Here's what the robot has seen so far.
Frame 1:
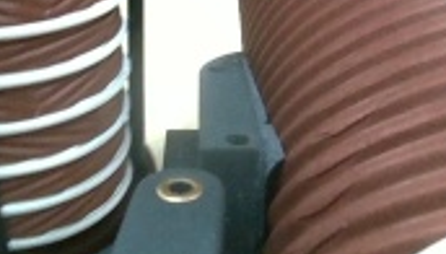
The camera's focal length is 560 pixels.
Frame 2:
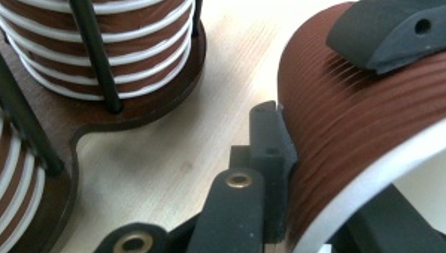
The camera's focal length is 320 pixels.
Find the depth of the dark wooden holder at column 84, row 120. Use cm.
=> 16.2 cm
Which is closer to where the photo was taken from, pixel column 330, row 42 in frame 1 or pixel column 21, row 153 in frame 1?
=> Pixel column 330, row 42 in frame 1
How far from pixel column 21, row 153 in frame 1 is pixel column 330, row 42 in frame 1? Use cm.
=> 11.7 cm
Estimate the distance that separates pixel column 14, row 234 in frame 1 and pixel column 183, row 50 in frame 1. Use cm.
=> 20.4 cm
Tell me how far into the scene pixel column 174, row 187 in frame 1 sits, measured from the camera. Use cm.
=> 7.4 cm
